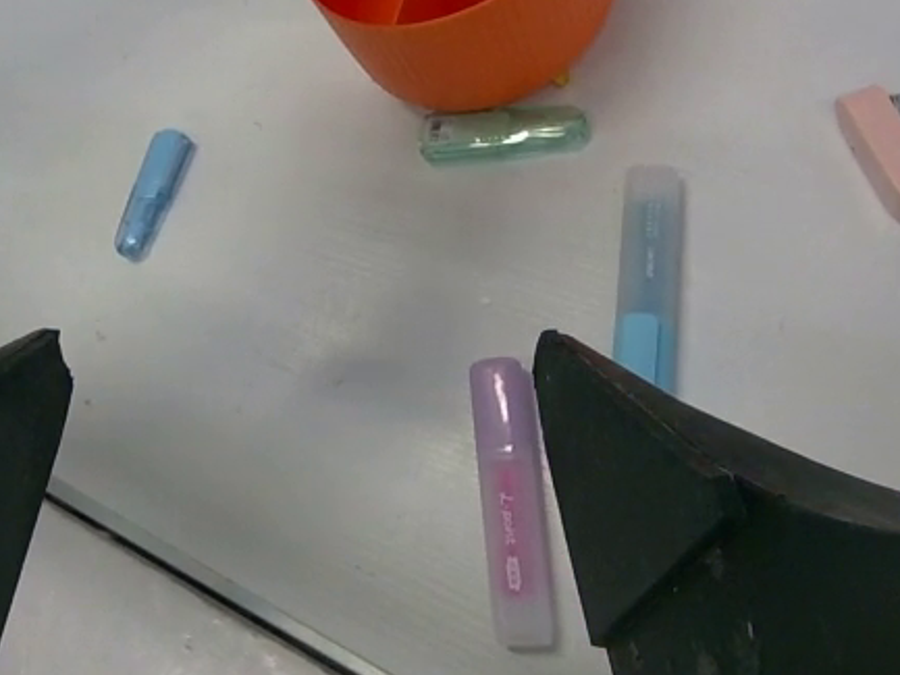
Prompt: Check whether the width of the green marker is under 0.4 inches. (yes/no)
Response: No.

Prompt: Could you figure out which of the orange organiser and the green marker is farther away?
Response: The green marker.

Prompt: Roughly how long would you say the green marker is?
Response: ~3.4 inches.

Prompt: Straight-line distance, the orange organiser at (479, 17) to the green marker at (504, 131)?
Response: ~3.1 inches.

